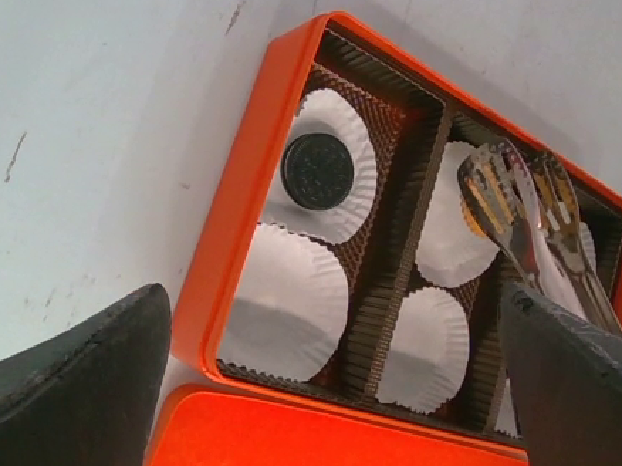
- In a Cartesian frame with y pointing up over the image, would subtracting the y of the black cookie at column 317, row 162 from the y of the pleated white paper liner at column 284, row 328 give a negative or positive number?
- Negative
- If you pan a magnifier downward starting at the photo's top edge, which of the pleated white paper liner or the black cookie does it pass over first?
- The black cookie
